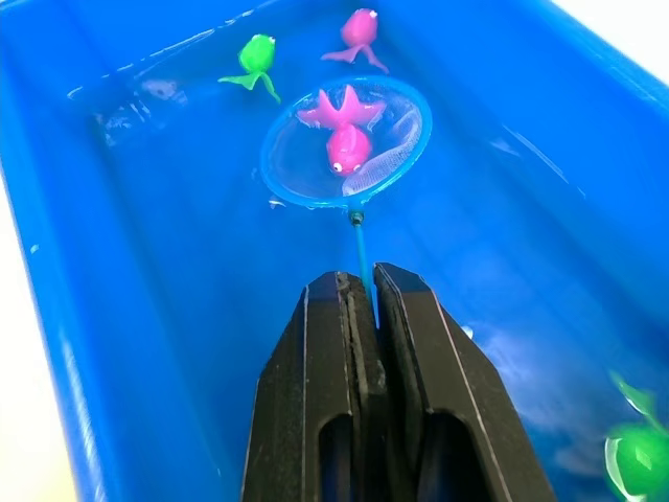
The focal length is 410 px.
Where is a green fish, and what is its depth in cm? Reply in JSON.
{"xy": [252, 52], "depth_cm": 21.2}
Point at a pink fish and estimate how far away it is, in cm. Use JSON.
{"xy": [346, 149], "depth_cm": 16.5}
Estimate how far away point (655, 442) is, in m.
0.114
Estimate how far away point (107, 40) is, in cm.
21.3
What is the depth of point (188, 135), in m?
0.217
